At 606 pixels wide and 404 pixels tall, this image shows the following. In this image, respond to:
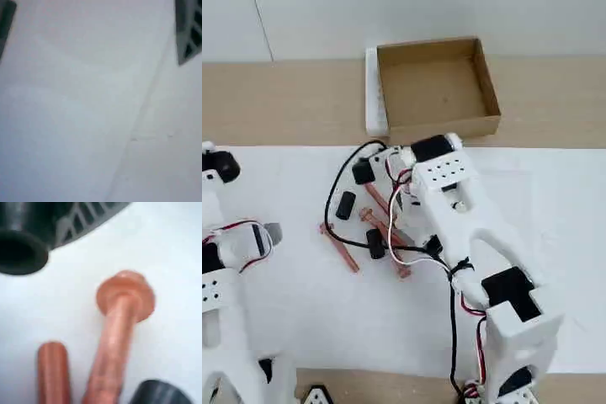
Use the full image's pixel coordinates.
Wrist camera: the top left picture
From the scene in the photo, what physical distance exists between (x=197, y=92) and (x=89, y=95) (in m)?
0.11

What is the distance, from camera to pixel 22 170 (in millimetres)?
196

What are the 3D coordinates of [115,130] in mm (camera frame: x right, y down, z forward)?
(14, 29, 189)

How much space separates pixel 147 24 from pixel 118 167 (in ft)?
0.48

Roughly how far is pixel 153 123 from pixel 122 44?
0.09 meters

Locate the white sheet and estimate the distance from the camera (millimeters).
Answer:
(83, 139), 191 millimeters

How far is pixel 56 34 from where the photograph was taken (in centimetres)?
19.4

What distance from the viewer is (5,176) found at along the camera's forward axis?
0.20 metres

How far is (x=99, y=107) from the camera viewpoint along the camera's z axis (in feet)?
0.62

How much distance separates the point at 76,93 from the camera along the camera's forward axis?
0.19 meters

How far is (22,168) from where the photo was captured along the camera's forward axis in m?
0.20

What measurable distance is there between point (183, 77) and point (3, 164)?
0.658ft

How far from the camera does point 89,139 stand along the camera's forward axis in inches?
7.52

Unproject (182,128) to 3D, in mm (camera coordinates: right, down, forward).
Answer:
(81, 28, 184)

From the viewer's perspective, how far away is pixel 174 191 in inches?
7.26
